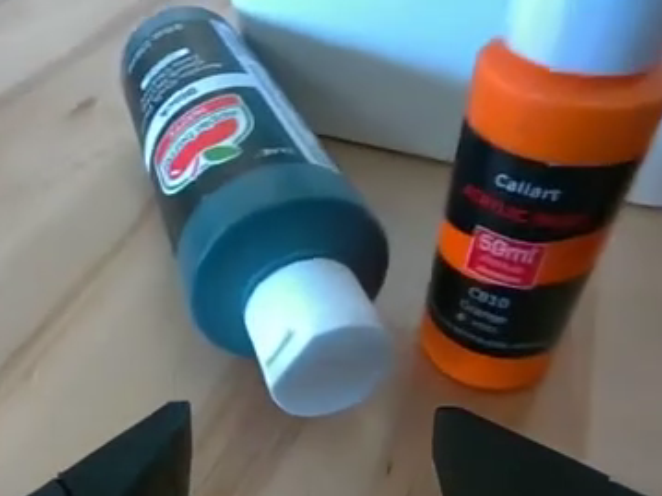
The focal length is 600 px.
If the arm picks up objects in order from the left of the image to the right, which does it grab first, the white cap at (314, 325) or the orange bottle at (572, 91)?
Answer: the white cap
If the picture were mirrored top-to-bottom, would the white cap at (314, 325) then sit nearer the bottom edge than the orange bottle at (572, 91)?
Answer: no
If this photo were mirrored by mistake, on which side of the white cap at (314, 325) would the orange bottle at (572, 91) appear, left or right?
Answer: left
